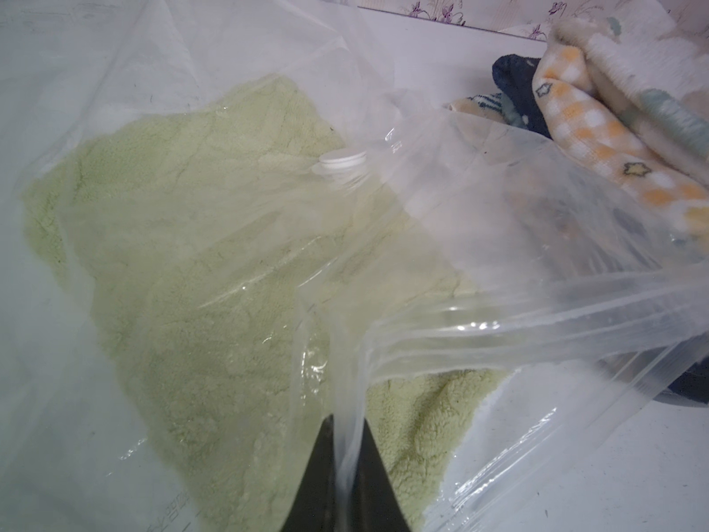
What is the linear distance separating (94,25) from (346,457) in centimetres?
48.5

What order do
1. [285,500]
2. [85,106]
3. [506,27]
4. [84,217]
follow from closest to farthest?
[285,500] → [84,217] → [85,106] → [506,27]

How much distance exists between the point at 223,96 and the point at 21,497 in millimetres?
330

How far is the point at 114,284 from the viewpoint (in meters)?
0.219

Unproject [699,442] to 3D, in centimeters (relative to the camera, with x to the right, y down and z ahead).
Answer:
(30.0, 14.3, 26.8)

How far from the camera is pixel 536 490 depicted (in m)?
0.227

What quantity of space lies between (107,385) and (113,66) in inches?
11.98

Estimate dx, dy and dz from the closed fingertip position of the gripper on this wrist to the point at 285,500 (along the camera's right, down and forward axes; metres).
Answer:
(-0.039, 0.082, 0.083)

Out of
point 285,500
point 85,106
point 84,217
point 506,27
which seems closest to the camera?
point 285,500

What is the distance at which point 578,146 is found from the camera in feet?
0.830

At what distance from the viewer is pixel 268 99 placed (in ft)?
1.029

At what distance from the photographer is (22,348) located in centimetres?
19.5

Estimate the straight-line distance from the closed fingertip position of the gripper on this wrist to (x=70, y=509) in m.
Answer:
0.201

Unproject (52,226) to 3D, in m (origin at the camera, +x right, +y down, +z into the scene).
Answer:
(-0.240, -0.029, 0.229)

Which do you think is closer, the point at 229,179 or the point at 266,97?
the point at 229,179

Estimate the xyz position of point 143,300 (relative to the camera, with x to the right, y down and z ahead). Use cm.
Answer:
(-15.5, 2.4, 21.5)

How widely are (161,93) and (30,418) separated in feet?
0.920

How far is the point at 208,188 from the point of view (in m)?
0.257

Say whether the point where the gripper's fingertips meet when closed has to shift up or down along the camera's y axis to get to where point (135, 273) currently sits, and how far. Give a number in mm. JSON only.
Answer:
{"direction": "up", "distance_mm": 44}

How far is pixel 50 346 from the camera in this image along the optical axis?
0.199m

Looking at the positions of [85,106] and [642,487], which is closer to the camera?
[642,487]

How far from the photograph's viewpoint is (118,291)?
217 mm

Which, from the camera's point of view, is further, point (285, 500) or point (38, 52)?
point (38, 52)

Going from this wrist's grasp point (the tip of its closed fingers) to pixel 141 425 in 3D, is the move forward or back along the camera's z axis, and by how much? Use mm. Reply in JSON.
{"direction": "forward", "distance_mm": 96}

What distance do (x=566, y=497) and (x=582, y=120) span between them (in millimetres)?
280

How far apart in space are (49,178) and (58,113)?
0.073 meters

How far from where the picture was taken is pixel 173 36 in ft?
1.104
